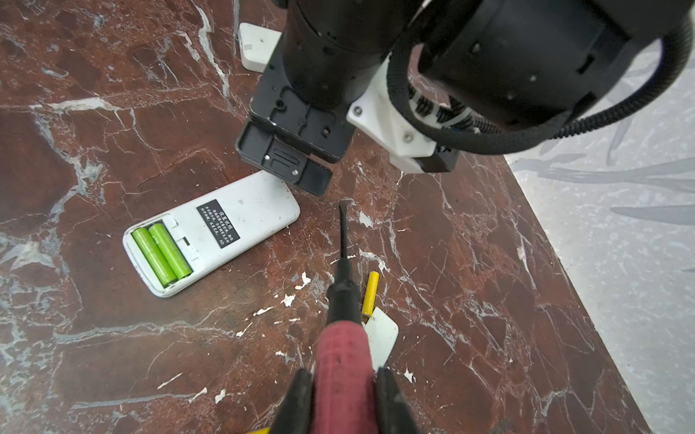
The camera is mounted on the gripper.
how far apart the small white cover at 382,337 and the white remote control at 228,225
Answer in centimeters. 17.4 cm.
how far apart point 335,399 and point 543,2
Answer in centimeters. 13.2 cm.
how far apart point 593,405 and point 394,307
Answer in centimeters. 36.3 cm.
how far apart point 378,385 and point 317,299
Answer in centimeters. 18.4 cm.
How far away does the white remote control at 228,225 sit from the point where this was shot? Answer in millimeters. 229 mm.
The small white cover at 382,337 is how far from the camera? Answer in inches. 10.8 in.
